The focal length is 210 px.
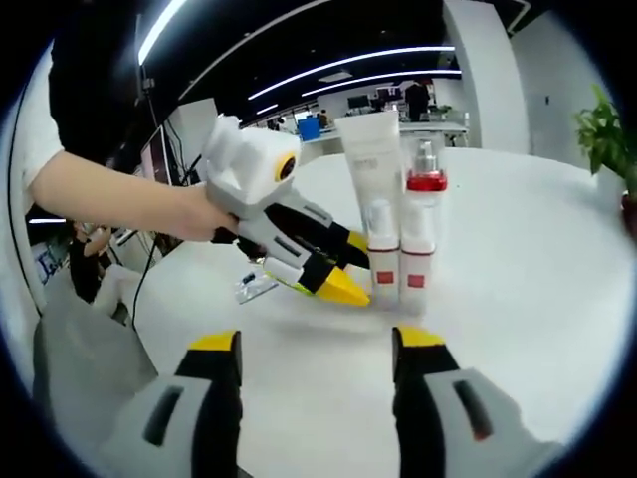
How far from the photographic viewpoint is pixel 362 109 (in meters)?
4.250

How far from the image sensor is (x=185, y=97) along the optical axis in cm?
308.1

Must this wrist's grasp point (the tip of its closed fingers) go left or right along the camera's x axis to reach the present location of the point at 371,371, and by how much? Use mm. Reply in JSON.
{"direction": "right", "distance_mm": 37}

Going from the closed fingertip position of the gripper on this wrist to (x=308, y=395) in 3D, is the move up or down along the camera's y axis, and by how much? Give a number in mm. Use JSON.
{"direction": "down", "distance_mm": 82}

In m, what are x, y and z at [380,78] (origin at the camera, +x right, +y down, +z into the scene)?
(1.692, -4.219, 4.130)

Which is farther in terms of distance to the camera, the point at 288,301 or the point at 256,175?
the point at 288,301

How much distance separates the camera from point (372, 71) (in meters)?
4.058

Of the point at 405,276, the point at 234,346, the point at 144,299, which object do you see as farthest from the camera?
the point at 144,299

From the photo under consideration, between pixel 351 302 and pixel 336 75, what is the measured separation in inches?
237.55

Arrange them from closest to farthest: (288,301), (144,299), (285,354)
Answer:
1. (285,354)
2. (288,301)
3. (144,299)

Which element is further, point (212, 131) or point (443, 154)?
point (443, 154)

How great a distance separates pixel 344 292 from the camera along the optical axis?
17.1cm

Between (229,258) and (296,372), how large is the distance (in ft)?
0.936

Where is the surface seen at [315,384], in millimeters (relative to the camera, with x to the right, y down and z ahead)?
(-1, 130, 152)

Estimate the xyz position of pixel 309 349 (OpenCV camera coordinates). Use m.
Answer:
(-0.008, 0.111, 0.187)

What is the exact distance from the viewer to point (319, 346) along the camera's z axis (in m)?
0.188

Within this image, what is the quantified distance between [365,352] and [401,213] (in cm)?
12.7

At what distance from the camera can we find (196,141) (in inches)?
141.82

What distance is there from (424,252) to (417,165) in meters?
0.074

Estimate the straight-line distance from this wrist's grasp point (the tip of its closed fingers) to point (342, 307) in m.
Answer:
0.102

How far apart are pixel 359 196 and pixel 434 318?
147mm

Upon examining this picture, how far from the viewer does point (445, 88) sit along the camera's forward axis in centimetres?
359.9

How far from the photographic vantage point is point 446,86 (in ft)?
11.636

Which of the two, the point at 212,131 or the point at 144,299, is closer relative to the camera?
the point at 212,131

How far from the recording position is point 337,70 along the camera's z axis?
13.464 feet

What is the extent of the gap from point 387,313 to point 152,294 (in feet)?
1.499

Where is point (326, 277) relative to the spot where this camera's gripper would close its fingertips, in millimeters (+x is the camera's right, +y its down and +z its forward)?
(-3, -23, 41)
